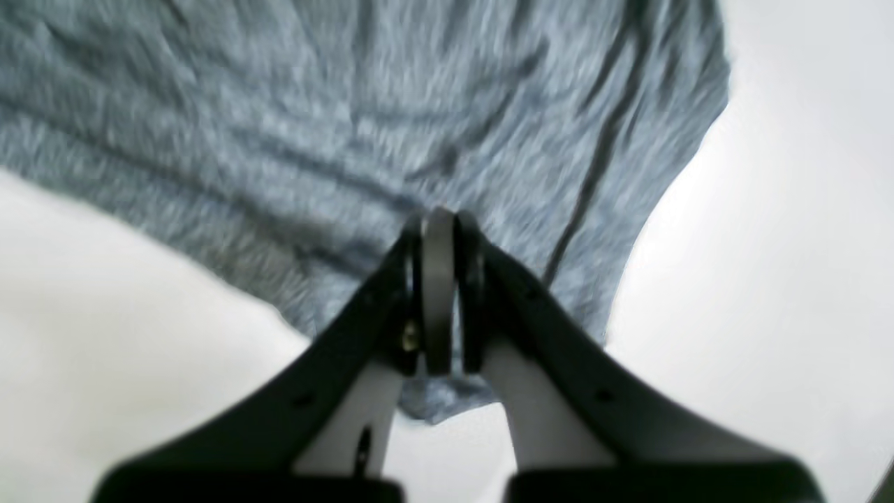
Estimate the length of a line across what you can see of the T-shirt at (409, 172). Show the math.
True size ≈ 34.3 cm
Edges: (16, 172), (679, 172)
Apparent size = 679 - 16 = 663 px
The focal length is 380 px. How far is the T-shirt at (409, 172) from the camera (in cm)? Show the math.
Distance = focal length * true size / apparent size = 380 * 34.3 / 663 = 19.7 cm
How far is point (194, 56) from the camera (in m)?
0.175
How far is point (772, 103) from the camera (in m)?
0.234
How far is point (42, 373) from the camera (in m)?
0.190
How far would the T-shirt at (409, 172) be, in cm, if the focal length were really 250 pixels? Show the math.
Distance = focal length * true size / apparent size = 250 * 34.3 / 663 = 12.9 cm
